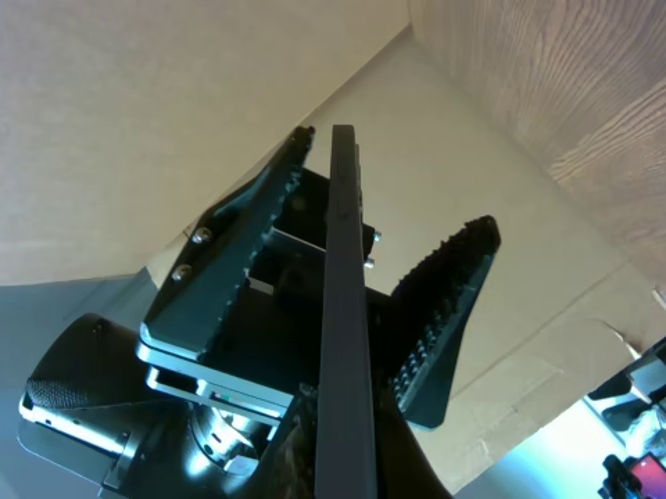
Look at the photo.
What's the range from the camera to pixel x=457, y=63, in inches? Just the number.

30.4

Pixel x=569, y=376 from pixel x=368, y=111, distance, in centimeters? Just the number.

75.7

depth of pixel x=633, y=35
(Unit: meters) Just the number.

0.357

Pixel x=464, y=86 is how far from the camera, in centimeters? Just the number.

84.4

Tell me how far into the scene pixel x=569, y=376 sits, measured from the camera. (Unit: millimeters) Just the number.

1003

